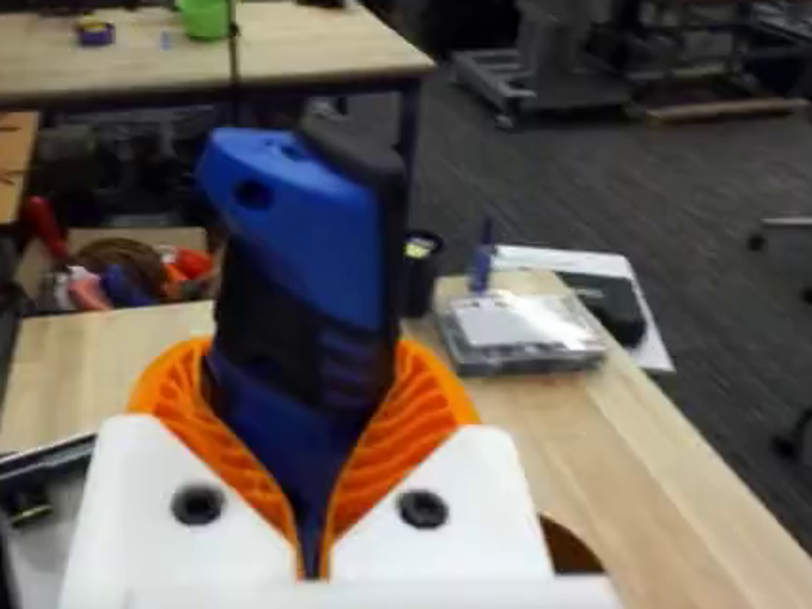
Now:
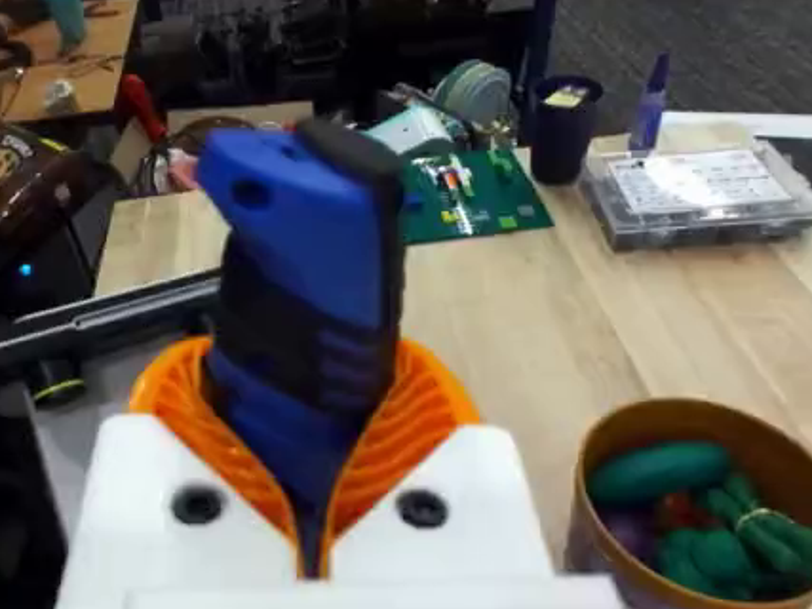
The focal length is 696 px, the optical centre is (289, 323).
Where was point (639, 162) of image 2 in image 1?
[475, 302]
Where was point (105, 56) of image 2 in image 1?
[6, 169]
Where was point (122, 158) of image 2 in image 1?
[26, 277]
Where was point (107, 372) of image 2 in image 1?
[65, 501]
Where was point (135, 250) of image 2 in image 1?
[42, 368]
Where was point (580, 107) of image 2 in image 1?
[426, 257]
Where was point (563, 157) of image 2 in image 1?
[417, 296]
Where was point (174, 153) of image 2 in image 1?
[75, 270]
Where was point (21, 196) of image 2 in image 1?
out of view
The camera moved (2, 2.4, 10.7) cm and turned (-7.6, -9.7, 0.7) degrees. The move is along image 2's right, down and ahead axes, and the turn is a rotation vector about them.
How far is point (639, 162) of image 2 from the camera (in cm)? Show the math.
Match in image 1: (475, 302)
Lens distortion: small
With the camera's turn undone = (475, 302) rotated by (7.6, 9.7, -0.7) degrees = (611, 201)
Disparity in y = 201 - 162 = 39 px
Pixels from centre = 201 - 323 = -122 px
Depth = (focal length * move down - pixels from centre * move ahead) / disparity = (696 * 2.4 - (-122) * 10.7) / 39 = (1670.4 - (-1305.4)) / 39 = 2975.8 / 39 = 76.3 cm
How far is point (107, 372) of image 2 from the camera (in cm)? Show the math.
Match in image 1: (65, 501)
Lens distortion: small
With the camera's turn undone = (65, 501) rotated by (7.6, 9.7, -0.7) degrees = (195, 402)
Disparity in x = 195 - 107 = 88 px
Pixels from centre = 195 - 289 = -94 px
Depth = (focal length * move right - pixels from centre * move ahead) / disparity = (696 * 2 - (-94) * 10.7) / 88 = (1392 - (-1005.8)) / 88 = 2397.8 / 88 = 27.2 cm
